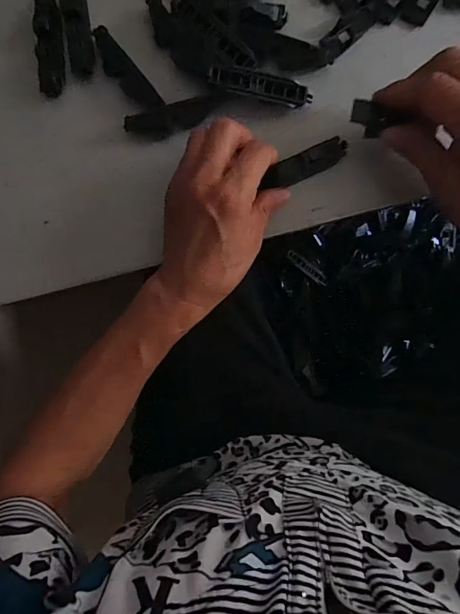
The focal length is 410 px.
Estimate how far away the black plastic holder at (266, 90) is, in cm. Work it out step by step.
Endpoints: (207, 73), (312, 98)
Actual size ≈ 8.0 cm
Size in pixels = sqrt((312 - 207)^2 + (98 - 73)^2) = 108 px
Depth = focal length * actual size / size in pixels = 410 * 8.0 / 108 = 30.4 cm
